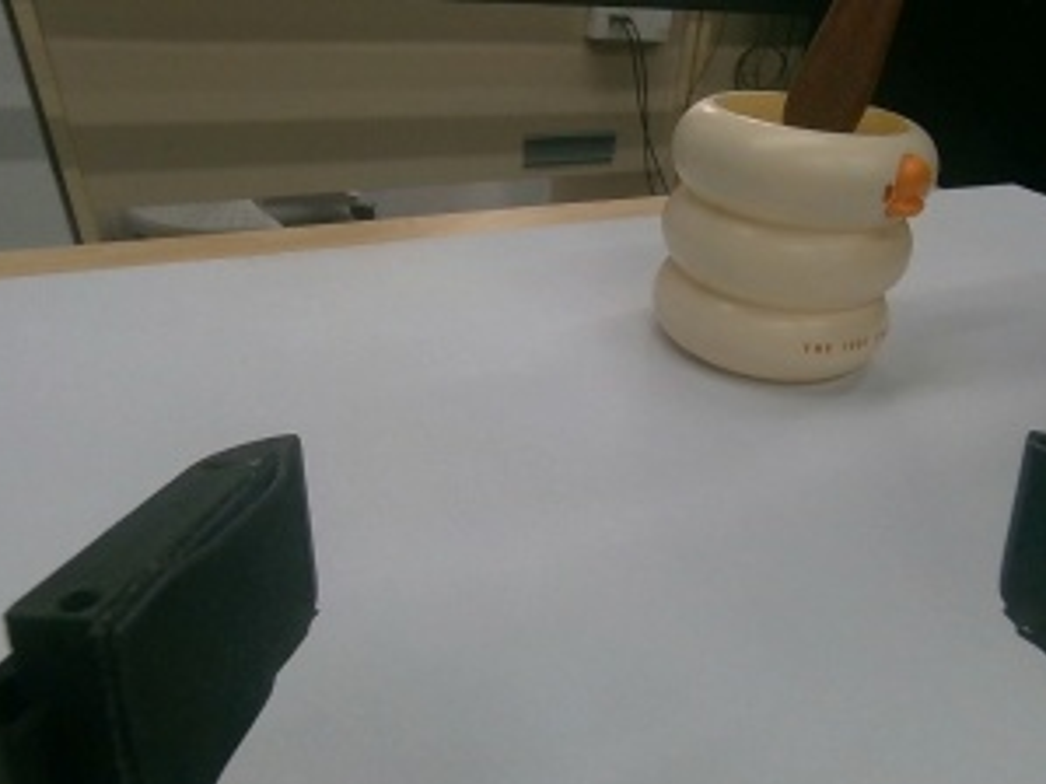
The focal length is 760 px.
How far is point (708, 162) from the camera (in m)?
0.282
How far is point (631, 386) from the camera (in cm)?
30.2
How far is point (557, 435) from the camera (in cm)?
26.9
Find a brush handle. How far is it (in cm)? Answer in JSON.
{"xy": [827, 99], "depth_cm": 29.1}
